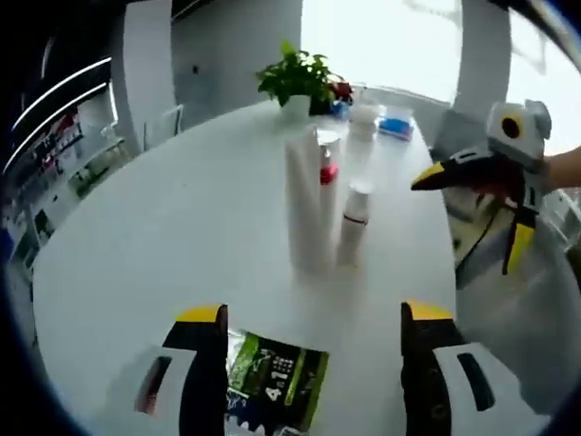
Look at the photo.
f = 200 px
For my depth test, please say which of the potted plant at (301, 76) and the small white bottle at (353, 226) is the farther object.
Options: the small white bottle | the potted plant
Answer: the potted plant
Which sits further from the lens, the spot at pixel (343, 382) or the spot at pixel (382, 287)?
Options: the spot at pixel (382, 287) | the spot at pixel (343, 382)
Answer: the spot at pixel (382, 287)
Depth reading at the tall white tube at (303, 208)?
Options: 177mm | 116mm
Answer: 177mm
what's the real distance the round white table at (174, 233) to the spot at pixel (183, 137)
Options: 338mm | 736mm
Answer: 736mm
